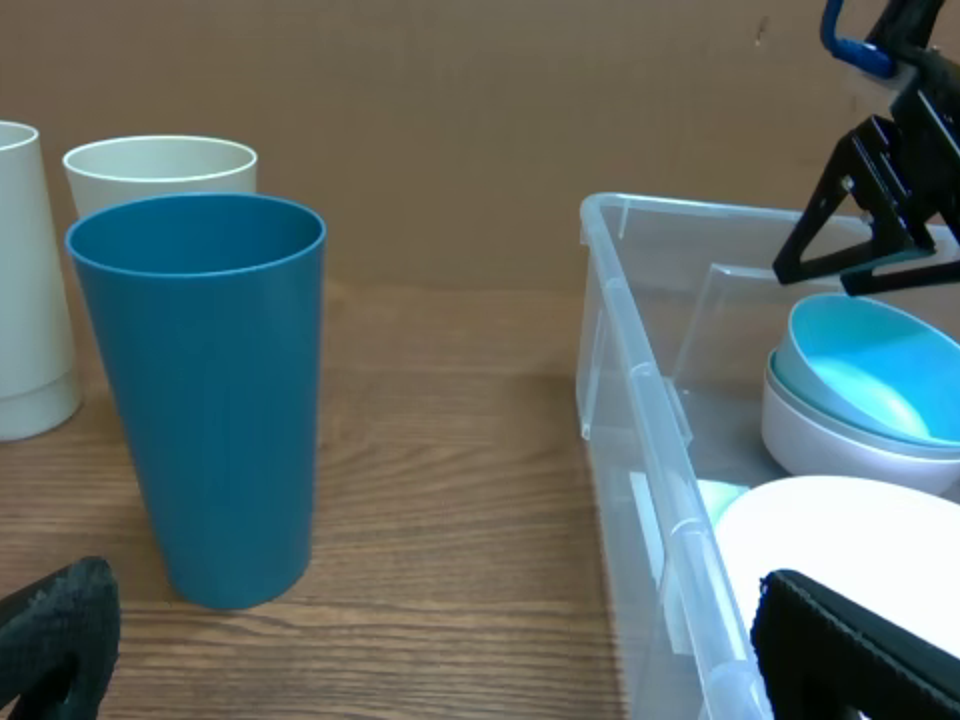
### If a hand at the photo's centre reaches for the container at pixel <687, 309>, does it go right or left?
right

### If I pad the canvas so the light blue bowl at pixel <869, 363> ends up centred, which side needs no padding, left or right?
left

